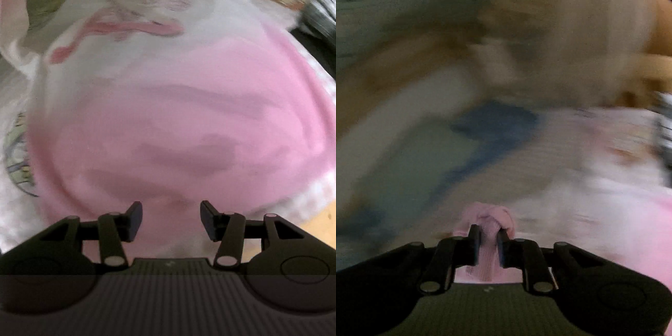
[request] Which is nearer to us in this shot, the surface at [513, 286] or the surface at [616, 259]?
[reply] the surface at [513, 286]
[request] Is the surface at [485, 300] or is the surface at [608, 234] the farther one from the camera?
[reply] the surface at [608, 234]
[request] dist the surface at [608, 234] to the surface at [485, 300]?
[reply] 18.4 inches
[request] Can you tell how far the surface at [631, 278] is from the camera?
[reply] 2.1 inches
[request] am i right that the surface at [636, 188] is further from camera than the surface at [659, 215]
True or false?
[reply] true
